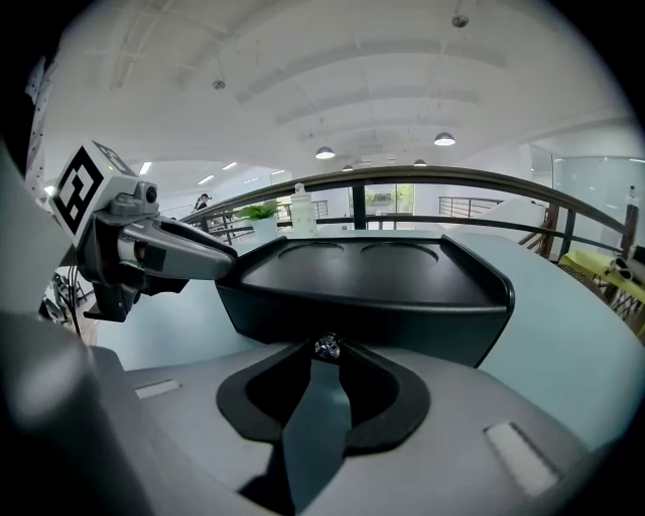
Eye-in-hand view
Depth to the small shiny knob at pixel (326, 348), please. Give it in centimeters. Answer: About 10.4 cm.
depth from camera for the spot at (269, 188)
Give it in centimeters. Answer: About 88.6 cm.
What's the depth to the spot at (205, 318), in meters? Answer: About 0.202 m.
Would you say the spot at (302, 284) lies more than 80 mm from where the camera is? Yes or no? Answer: Yes.
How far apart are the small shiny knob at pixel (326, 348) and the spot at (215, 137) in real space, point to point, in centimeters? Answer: About 457.6 cm.
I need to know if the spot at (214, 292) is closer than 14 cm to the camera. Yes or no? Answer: No.
